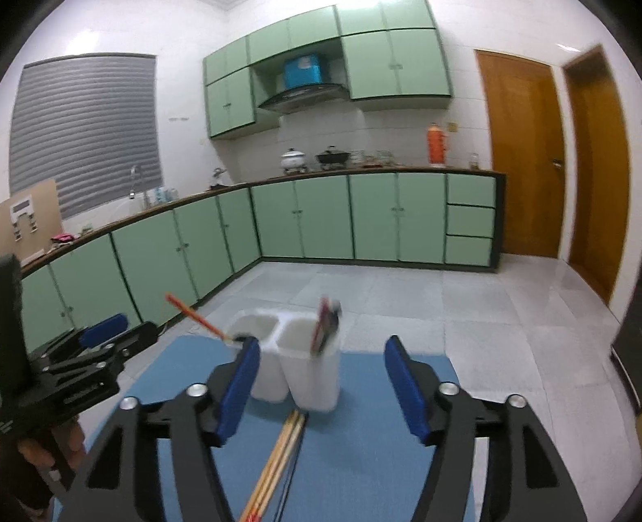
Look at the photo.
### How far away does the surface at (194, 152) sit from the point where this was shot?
222.5 centimeters.

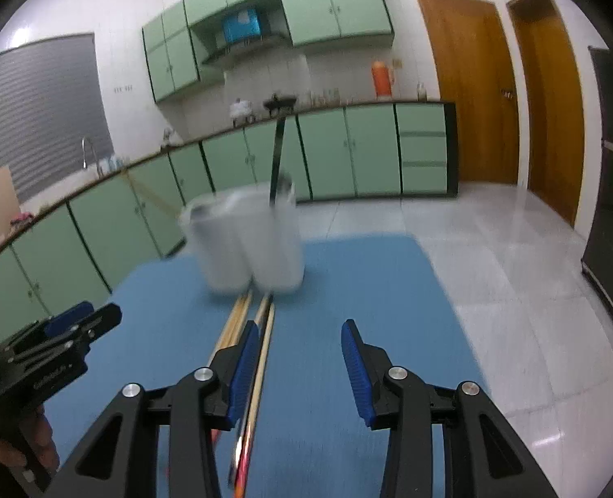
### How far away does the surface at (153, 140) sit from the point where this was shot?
210.5 centimeters.

